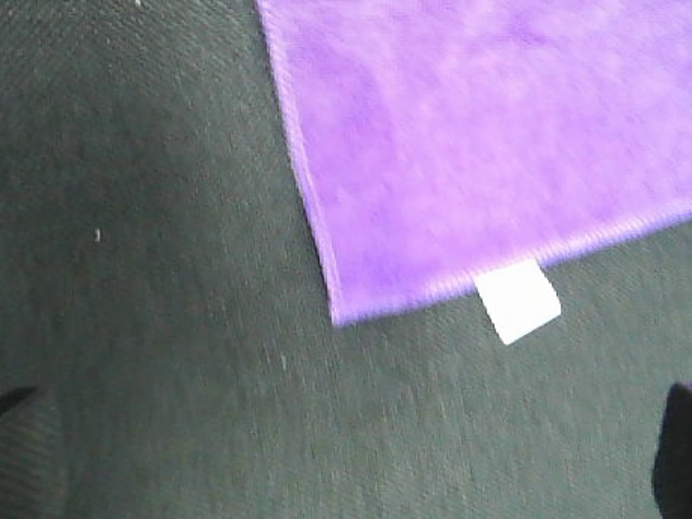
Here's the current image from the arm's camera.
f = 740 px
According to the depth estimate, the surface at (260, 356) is 0.225 m from the camera.
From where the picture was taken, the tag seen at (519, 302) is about 0.262 m away.
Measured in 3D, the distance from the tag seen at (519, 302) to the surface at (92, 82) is 0.156 m.
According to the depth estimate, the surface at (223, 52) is 0.219 m from the camera.
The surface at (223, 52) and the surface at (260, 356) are 0.091 m apart.
